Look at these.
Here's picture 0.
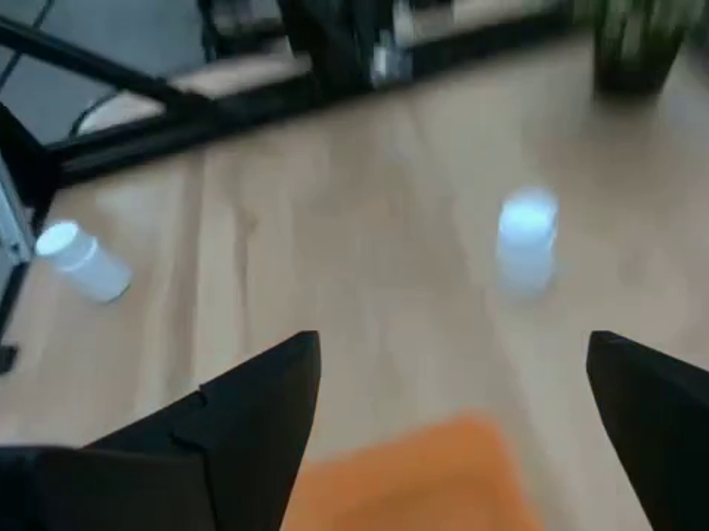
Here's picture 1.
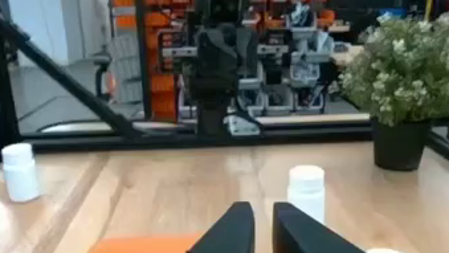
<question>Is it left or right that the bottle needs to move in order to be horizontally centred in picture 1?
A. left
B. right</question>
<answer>A</answer>
